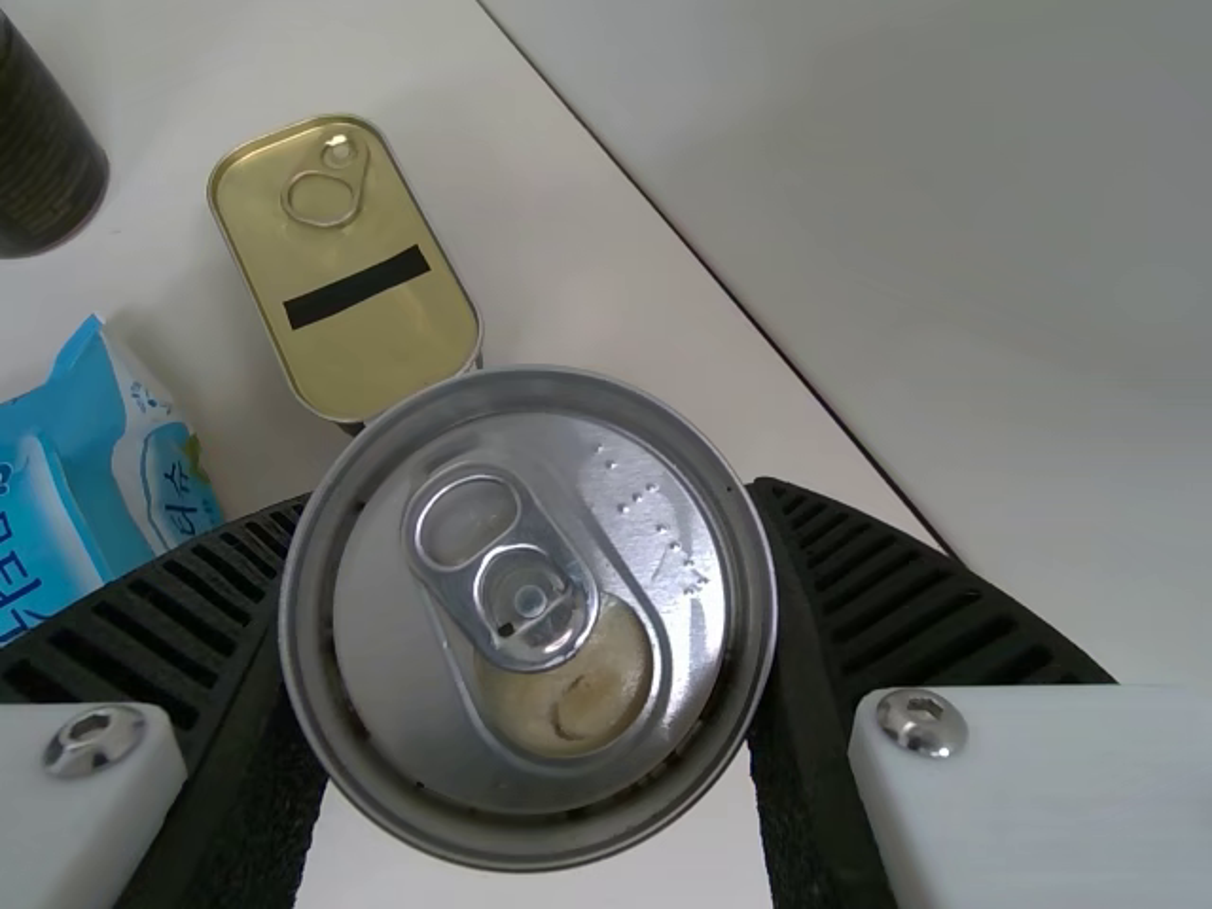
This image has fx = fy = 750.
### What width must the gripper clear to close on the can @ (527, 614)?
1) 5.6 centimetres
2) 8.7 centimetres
1

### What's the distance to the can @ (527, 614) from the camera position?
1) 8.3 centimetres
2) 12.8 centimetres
1

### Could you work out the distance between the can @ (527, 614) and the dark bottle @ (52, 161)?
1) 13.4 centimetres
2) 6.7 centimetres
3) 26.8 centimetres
3

